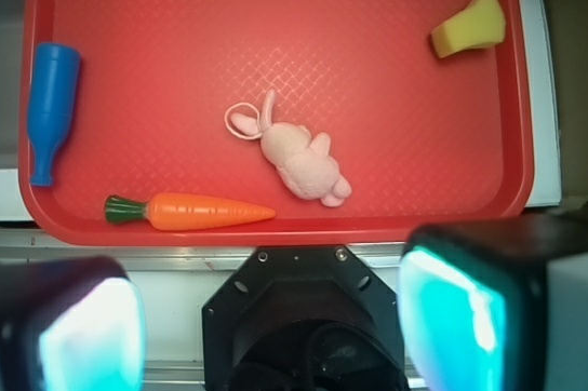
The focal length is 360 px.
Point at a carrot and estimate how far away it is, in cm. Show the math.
Location: (199, 212)
Edges: (104, 212), (274, 212)
Span in the image = 274 - 104 = 170 px
True span ≈ 12.9 cm
Depth = focal length · true span / span in the image = 360 · 12.9 / 170 = 27.3 cm
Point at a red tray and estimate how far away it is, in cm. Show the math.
Location: (270, 234)
Edges: (22, 66), (524, 66)
Span in the image = 524 - 22 = 502 px
True span ≈ 40.3 cm
Depth = focal length · true span / span in the image = 360 · 40.3 / 502 = 28.9 cm
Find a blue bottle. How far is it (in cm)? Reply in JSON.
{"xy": [50, 104], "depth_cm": 25.7}
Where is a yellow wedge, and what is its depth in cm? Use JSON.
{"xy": [470, 26], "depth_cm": 27.4}
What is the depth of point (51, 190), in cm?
27.9
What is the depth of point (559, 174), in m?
0.295
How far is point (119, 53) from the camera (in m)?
0.288
